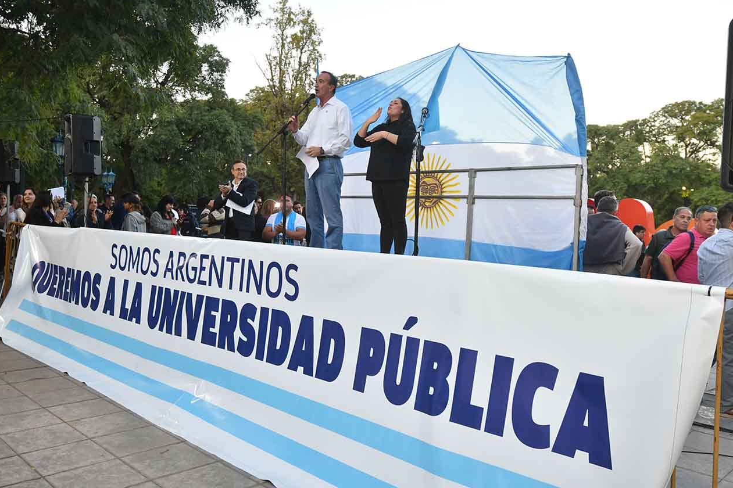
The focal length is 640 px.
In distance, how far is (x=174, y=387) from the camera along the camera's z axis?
14.9 feet

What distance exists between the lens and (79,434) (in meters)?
4.14

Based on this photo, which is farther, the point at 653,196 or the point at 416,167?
the point at 653,196

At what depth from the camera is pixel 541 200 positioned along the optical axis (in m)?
7.19

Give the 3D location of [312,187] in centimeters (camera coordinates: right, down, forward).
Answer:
(-57, -59, 672)

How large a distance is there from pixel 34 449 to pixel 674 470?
11.5 ft

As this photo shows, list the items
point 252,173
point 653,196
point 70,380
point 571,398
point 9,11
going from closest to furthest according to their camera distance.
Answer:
point 571,398, point 70,380, point 9,11, point 252,173, point 653,196

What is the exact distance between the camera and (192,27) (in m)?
12.1

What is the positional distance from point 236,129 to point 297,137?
29.7 metres

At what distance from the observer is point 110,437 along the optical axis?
4089mm

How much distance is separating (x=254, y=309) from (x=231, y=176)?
3143 centimetres

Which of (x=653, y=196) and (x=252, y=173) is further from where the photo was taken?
(x=653, y=196)

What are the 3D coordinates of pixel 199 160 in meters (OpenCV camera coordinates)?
(-9.04, -4.51, 34.54)

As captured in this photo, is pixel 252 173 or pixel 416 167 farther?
pixel 252 173

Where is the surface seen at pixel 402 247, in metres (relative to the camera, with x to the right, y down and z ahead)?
(0.36, 0.03, 6.39)

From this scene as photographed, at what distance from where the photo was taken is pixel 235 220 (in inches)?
301

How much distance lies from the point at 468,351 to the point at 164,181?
3790 cm

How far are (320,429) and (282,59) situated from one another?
31242mm

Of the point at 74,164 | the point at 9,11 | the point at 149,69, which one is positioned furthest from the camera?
the point at 149,69

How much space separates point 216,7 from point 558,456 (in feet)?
41.5

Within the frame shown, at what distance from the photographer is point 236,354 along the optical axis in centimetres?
410

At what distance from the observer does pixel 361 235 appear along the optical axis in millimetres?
8750

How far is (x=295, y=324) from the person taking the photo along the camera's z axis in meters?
3.73
